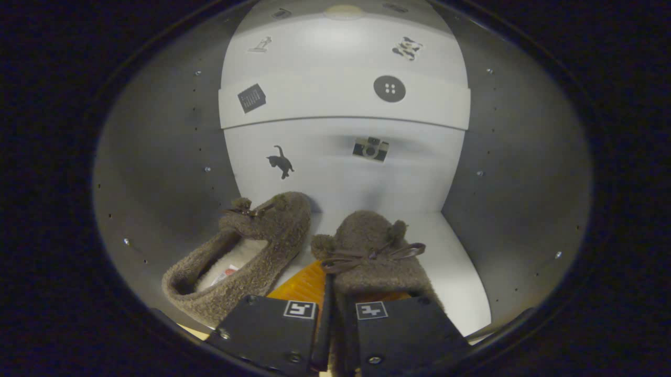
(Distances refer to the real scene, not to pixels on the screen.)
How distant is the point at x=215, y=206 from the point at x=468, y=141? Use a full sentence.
distance from the point at x=468, y=141 to the point at x=215, y=206 is roughly 360 mm
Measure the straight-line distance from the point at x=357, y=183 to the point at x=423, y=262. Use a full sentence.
The distance of the point at x=357, y=183 from the point at x=423, y=262 is about 149 mm.
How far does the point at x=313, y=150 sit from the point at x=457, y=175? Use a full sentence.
Between the point at x=457, y=175 and the point at x=313, y=150, the distance is 209 mm.
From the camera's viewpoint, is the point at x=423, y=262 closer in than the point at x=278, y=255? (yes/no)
no
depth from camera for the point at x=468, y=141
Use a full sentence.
The point at x=468, y=141 has a depth from the camera of 172 mm.
